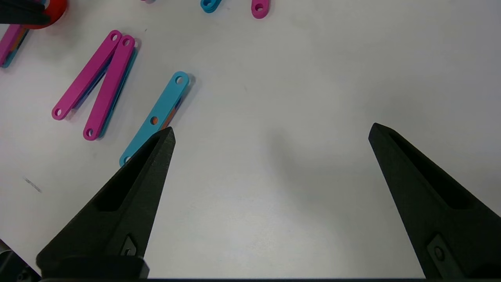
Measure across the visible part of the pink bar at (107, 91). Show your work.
True size: about 12.9 cm
Opposite edges: (88, 140), (130, 36)
Apparent size = sqrt((130 - 88)^2 + (140 - 36)^2) = 112 px
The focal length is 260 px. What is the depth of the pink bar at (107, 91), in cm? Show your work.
Depth = focal length * true size / apparent size = 260 * 12.9 / 112 = 29.9 cm
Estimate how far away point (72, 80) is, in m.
0.320
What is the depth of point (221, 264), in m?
0.233
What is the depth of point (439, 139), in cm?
21.0
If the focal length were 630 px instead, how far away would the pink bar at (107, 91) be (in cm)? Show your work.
Depth = focal length * true size / apparent size = 630 * 12.9 / 112 = 72.6 cm
